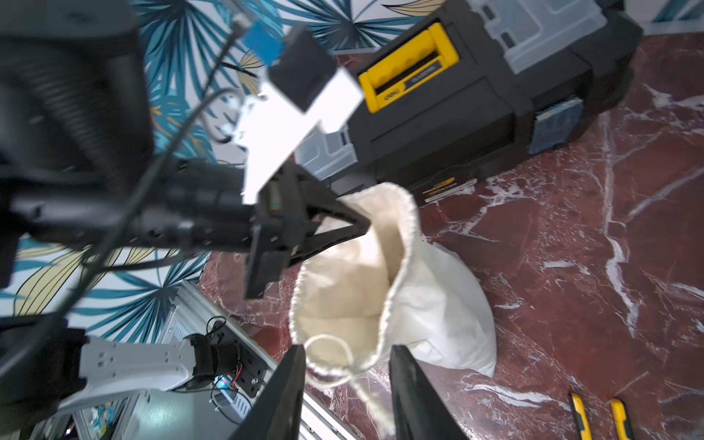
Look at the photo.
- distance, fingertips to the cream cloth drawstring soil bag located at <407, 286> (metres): 0.095
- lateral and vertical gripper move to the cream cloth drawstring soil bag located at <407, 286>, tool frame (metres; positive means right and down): (0.043, 0.035)
